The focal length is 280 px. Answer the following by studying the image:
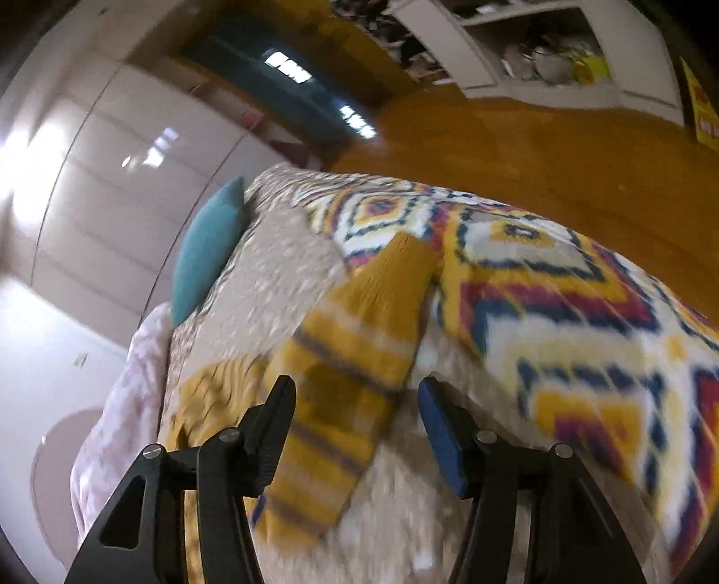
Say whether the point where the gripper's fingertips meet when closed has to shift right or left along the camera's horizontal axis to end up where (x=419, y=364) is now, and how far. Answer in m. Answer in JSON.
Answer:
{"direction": "right", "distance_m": 0.030}

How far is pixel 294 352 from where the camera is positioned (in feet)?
0.447

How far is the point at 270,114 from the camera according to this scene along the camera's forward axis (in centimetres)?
208.6

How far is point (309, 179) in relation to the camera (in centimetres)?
48.4

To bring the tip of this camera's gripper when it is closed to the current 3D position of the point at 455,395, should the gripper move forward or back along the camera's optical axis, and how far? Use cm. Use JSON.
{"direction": "back", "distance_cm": 2.0}

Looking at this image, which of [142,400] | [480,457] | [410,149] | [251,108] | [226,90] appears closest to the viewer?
[480,457]

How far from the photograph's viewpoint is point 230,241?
654 mm

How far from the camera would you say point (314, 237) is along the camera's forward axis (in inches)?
10.99

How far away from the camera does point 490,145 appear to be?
0.860 m

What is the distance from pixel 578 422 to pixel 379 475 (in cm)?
9.0

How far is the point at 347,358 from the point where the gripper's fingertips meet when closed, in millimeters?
14

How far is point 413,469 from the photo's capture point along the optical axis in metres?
0.105

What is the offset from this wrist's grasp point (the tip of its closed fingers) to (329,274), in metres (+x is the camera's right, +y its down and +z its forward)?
(-0.022, -0.065, 0.093)

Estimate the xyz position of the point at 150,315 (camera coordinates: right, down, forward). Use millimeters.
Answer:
(-1111, 31, 1200)

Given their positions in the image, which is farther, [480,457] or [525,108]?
[525,108]

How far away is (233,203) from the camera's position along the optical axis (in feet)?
2.099

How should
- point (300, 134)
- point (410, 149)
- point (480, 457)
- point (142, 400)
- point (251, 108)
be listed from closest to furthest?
point (480, 457) → point (142, 400) → point (410, 149) → point (251, 108) → point (300, 134)

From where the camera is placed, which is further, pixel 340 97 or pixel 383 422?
pixel 340 97

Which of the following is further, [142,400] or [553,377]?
[142,400]

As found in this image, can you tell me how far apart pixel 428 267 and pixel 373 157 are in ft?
5.682

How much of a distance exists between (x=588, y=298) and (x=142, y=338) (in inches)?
55.60

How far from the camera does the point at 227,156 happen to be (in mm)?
1643

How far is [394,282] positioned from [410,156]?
4.598ft

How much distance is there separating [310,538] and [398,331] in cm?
12.2

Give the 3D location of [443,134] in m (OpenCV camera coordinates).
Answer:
(0.443, -0.882, 1.138)

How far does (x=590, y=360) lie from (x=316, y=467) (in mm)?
130

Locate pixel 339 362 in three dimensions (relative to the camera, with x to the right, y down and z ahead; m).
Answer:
(-0.007, 0.025, 0.130)
